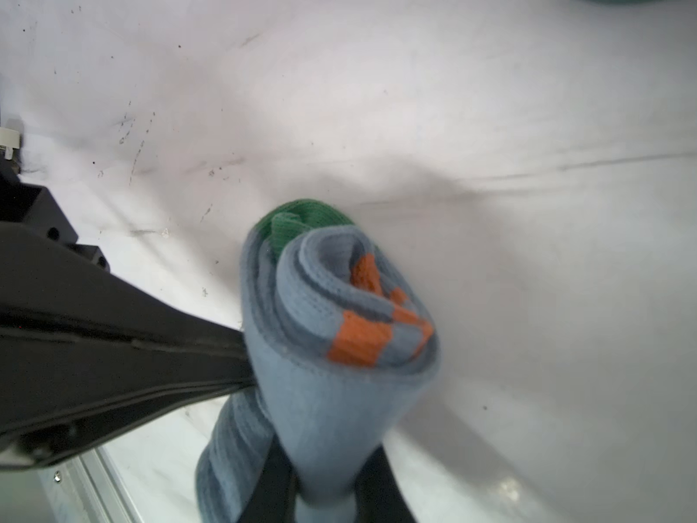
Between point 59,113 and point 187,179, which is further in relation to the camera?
point 59,113

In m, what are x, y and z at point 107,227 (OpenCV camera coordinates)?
(-0.170, -0.022, 0.190)

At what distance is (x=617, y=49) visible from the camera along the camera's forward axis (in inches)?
2.99

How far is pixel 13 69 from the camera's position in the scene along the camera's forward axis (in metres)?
0.259

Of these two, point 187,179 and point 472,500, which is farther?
point 187,179

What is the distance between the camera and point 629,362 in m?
0.082

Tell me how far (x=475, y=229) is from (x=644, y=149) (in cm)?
4.0

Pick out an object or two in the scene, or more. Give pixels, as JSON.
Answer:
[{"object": "socks", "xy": [322, 362]}]

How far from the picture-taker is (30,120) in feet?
0.803

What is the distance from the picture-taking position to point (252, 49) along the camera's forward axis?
124mm

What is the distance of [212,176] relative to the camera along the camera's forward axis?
0.464ft

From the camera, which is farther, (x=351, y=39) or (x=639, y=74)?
(x=351, y=39)

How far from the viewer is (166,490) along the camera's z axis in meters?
0.180

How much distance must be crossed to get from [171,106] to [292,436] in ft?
0.558

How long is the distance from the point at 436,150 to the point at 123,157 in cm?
19.7

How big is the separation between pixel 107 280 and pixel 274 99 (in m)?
0.091

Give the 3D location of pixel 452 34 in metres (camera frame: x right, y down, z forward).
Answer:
(0.031, -0.065, 0.090)

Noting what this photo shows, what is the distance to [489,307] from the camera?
0.310ft
